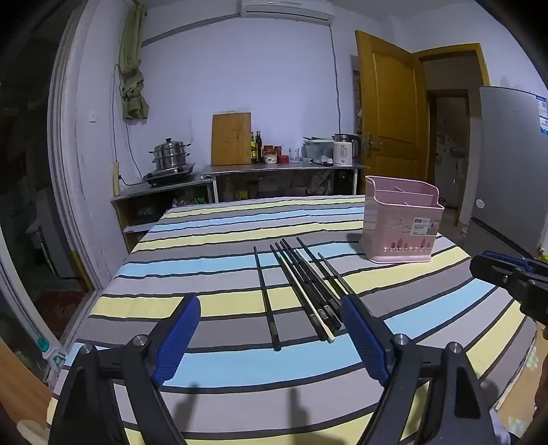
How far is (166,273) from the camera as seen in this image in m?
0.336

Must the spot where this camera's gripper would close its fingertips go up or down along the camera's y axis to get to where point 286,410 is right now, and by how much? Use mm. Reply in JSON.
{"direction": "down", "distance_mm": 118}

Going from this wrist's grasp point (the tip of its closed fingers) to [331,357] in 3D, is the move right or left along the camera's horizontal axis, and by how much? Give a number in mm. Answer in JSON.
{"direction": "right", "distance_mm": 64}

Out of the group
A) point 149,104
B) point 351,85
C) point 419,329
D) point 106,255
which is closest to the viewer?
point 419,329

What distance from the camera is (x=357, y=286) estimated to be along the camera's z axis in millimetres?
289

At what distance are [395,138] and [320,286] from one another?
5.800ft

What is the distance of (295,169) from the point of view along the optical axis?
131.7cm

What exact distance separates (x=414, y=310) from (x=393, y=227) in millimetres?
146

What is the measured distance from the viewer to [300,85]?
4.755 feet

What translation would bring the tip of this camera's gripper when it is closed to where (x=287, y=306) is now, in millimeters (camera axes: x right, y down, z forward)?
(22, 53, 137)

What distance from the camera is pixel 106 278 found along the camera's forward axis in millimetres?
1064

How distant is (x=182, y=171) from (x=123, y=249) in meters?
0.715

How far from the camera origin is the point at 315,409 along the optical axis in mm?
139

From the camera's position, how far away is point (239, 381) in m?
0.171

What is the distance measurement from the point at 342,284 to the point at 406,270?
131 mm

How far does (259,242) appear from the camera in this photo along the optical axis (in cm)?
43.1

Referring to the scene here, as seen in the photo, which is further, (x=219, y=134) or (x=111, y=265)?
(x=219, y=134)

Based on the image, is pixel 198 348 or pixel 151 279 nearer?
pixel 198 348

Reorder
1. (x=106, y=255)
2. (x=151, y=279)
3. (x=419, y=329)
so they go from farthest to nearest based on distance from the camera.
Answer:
(x=106, y=255)
(x=151, y=279)
(x=419, y=329)

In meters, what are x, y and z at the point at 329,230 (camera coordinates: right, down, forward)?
(0.131, -0.019, 0.464)

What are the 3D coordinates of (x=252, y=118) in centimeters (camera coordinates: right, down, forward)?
(-15.1, -99.8, 152.5)

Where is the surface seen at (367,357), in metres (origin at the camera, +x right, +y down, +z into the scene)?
(0.040, 0.049, 0.070)

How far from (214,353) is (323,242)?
29.6 centimetres

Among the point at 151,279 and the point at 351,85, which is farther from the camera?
the point at 351,85

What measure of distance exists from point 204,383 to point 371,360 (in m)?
0.174

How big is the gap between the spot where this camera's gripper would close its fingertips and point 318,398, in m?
0.122

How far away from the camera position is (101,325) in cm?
21.2
